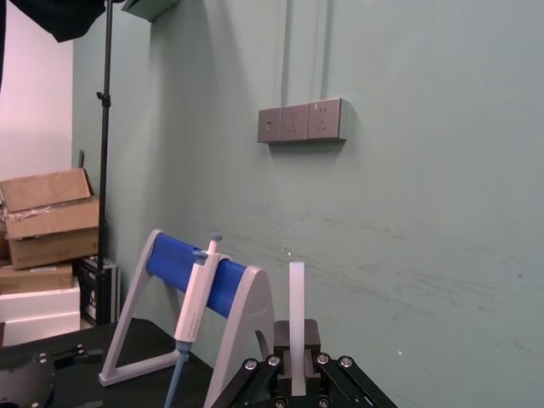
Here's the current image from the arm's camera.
Point column 31, row 57 or point column 74, row 178: which one is farther away from the camera? Use a full sentence. Comparing how far point column 31, row 57 and point column 74, row 178 are from the camera, the farther is point column 31, row 57.
Estimate, in the real 3D scene, the distance from point column 31, row 57 to point column 57, row 46. Answer in metres. Use a full sentence. A straight line from point column 31, row 57 to point column 57, row 46 would be 0.176m long.
Depth to point column 437, row 48, please. Answer in metres. Use a full sentence. The camera's distance to point column 437, row 48 comes out to 0.611m.
Farther one, point column 332, row 29 or point column 57, row 46? Use a full sentence. Comparing how far point column 332, row 29 and point column 57, row 46 are from the camera, the farther is point column 57, row 46.
Report the point-to-point distance between point column 508, row 198 and point column 74, row 178. Answer in metres. Use a full sentence. From point column 508, row 198 to point column 74, row 178 it is 1.790m.
Is point column 508, row 198 more remote from the camera than point column 333, row 167? (Y/N) N
